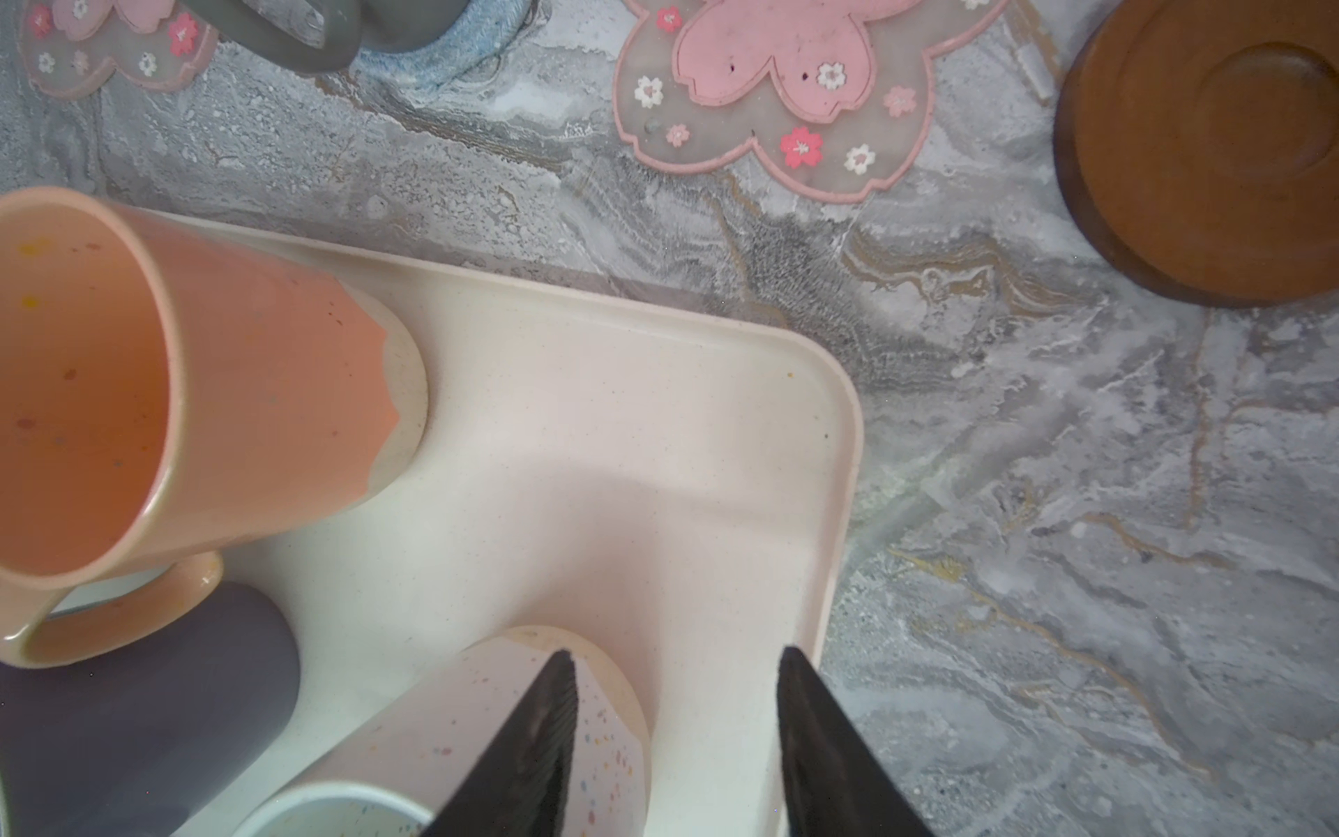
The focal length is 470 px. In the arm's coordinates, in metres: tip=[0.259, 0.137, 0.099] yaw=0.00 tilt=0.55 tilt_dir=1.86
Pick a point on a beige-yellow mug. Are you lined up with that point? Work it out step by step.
Beige-yellow mug: pixel (216, 388)
Where the gripper would land: (706, 563)
Offset right in the image ~ -0.108 m
Offset up in the image ~ 0.056 m
Image right, in the arm's axes = (cos(yaw), sin(yaw)) = (cos(0.00), sin(0.00)) = (1.000, 0.000)
Image up, in the arm's axes = (-sin(yaw), cos(yaw)) = (0.000, 1.000)
Move = offset right * image right + offset up * image up = -0.108 * (1.000, 0.000) + 0.056 * (0.000, 1.000) = (-0.108, 0.056) m
Goal = tip + move = (0.259, 0.137) + (-0.108, 0.056) = (0.151, 0.193) m
Length of the move = sqrt((-0.108)**2 + 0.056**2) = 0.122 m
Lined up (within 0.02 m)? 0.122 >= 0.02, so no
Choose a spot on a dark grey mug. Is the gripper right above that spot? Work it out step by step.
Dark grey mug: pixel (132, 730)
Where the gripper would land: (706, 563)
Offset right in the image ~ -0.175 m
Offset up in the image ~ -0.040 m
Image right, in the arm's axes = (cos(yaw), sin(yaw)) = (cos(0.00), sin(0.00)) = (1.000, 0.000)
Image up, in the arm's axes = (-sin(yaw), cos(yaw)) = (0.000, 1.000)
Move = offset right * image right + offset up * image up = -0.175 * (1.000, 0.000) + (-0.040) * (0.000, 1.000) = (-0.175, -0.040) m
Goal = tip + move = (0.259, 0.137) + (-0.175, -0.040) = (0.084, 0.097) m
Length of the move = sqrt((-0.175)**2 + (-0.040)**2) = 0.180 m
Lined up (within 0.02 m)? 0.180 >= 0.02, so no
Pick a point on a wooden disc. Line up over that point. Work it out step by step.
Wooden disc: pixel (1197, 120)
Where the gripper would land: (706, 563)
Offset right in the image ~ 0.159 m
Offset up in the image ~ 0.140 m
Image right, in the arm's axes = (cos(yaw), sin(yaw)) = (cos(0.00), sin(0.00)) = (1.000, 0.000)
Image up, in the arm's axes = (-sin(yaw), cos(yaw)) = (0.000, 1.000)
Move = offset right * image right + offset up * image up = 0.159 * (1.000, 0.000) + 0.140 * (0.000, 1.000) = (0.159, 0.140) m
Goal = tip + move = (0.259, 0.137) + (0.159, 0.140) = (0.418, 0.277) m
Length of the move = sqrt(0.159**2 + 0.140**2) = 0.212 m
Lined up already (within 0.02 m)? 0.212 >= 0.02, so no
